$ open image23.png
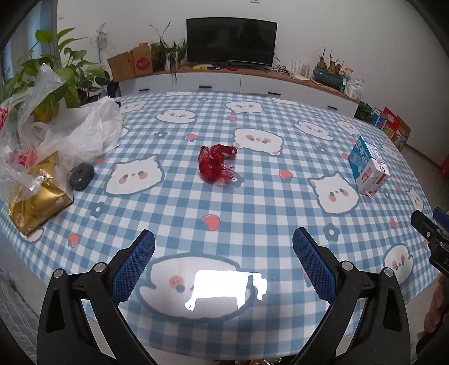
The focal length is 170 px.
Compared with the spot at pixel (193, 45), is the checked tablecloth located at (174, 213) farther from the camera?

no

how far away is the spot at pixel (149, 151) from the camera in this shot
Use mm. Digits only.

297

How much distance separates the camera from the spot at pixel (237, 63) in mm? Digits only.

1227

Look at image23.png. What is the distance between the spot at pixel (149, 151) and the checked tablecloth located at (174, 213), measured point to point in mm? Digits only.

149

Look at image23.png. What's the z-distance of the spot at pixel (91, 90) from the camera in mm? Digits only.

1079

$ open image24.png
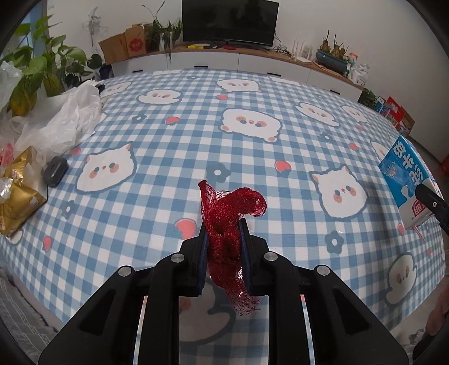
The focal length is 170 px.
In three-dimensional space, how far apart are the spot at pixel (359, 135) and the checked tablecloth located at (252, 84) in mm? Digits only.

281

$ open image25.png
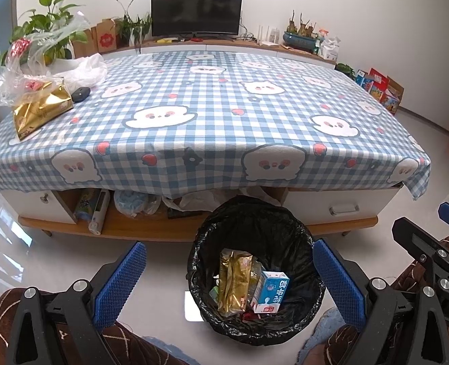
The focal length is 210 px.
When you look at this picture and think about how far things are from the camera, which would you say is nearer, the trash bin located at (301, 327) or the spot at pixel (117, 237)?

trash bin located at (301, 327)

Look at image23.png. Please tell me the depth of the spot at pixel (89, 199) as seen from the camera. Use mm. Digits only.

220

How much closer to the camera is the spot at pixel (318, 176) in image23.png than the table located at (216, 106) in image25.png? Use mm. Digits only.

101

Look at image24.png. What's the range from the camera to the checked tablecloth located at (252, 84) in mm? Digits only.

362

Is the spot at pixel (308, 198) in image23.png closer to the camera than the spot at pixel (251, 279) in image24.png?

no

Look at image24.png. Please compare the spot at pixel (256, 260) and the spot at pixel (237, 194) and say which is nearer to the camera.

spot at pixel (256, 260)

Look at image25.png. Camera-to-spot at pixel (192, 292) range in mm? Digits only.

333

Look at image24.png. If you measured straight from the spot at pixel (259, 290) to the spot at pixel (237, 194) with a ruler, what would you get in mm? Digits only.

73

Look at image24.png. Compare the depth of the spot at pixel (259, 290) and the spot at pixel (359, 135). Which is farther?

spot at pixel (359, 135)

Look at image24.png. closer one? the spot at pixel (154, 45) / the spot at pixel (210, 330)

spot at pixel (210, 330)

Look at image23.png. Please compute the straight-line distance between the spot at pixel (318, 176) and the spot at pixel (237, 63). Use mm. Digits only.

1405

